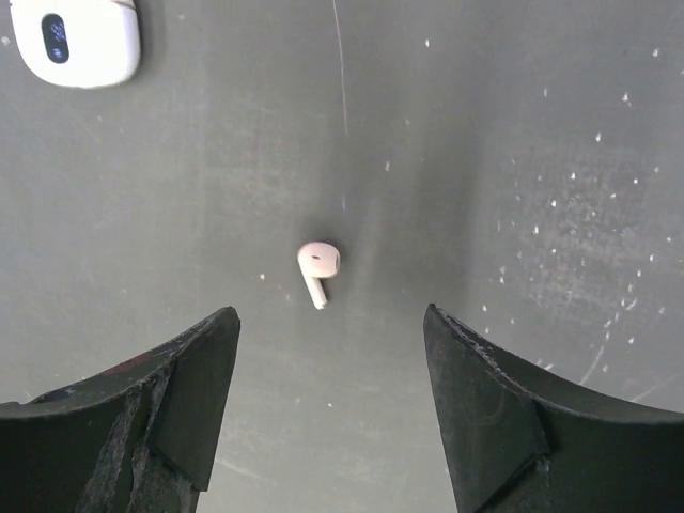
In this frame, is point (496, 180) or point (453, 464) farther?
point (496, 180)

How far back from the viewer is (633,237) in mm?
157

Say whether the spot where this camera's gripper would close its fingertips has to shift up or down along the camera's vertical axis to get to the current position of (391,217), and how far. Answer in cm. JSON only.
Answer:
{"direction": "up", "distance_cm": 3.8}

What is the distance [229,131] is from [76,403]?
0.14 m

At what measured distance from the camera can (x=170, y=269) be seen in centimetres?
21.3

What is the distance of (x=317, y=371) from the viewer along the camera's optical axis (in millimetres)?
207

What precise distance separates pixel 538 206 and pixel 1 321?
306 millimetres

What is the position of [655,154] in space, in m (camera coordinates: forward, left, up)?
(0.148, -0.112, 0.038)

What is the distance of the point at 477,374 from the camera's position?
0.09 metres

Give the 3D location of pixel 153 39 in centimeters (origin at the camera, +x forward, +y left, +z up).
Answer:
(18.2, 8.3, 9.7)

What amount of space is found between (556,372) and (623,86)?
0.11m

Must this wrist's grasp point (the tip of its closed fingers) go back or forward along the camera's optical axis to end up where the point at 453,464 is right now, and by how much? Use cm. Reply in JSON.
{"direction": "back", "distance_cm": 3.8}

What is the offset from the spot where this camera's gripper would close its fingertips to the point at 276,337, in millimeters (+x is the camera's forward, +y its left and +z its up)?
(59, 29, -18)

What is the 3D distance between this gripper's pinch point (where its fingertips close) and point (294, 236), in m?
0.06

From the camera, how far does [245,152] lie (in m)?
0.19

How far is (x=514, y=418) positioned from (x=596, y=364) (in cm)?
12.5

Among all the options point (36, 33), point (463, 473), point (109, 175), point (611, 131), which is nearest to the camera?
point (463, 473)

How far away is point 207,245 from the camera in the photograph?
0.20m

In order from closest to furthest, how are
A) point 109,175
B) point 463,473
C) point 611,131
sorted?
point 463,473, point 611,131, point 109,175

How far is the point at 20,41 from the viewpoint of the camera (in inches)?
6.88

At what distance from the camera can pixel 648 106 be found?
14.5 cm

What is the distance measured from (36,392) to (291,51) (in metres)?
0.26

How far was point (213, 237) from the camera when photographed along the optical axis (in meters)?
0.20

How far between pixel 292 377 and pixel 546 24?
0.607ft

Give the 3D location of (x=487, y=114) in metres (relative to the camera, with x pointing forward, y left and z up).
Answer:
(0.158, -0.055, 0.055)

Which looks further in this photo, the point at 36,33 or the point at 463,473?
the point at 36,33
